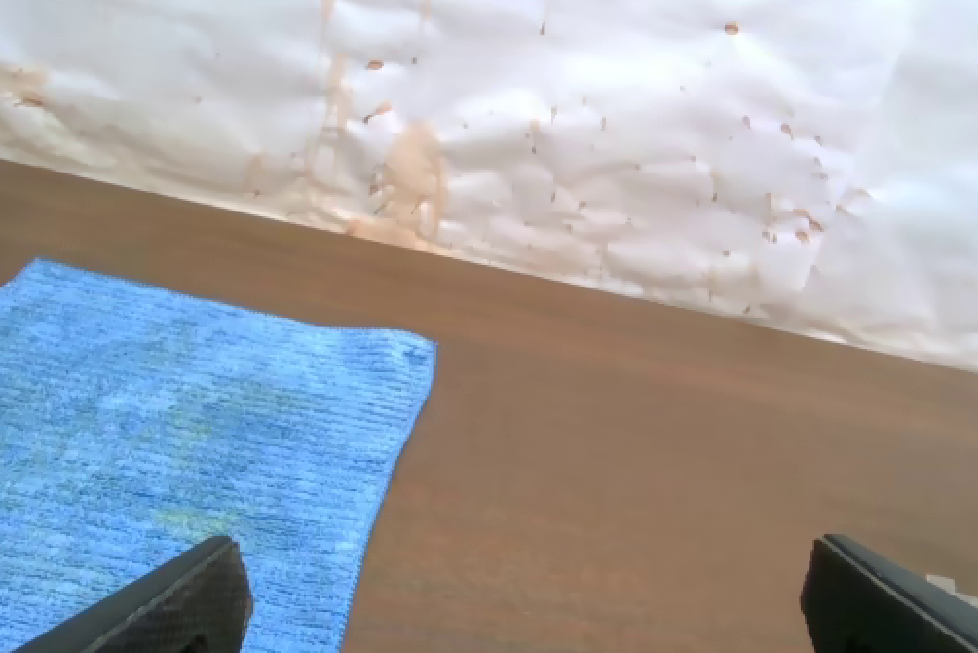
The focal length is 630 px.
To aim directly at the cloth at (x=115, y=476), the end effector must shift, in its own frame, down.
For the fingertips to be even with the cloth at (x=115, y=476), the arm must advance 16 centimeters.
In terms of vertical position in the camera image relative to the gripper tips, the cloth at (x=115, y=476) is further up.
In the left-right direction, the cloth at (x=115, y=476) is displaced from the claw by 20 centimeters left.
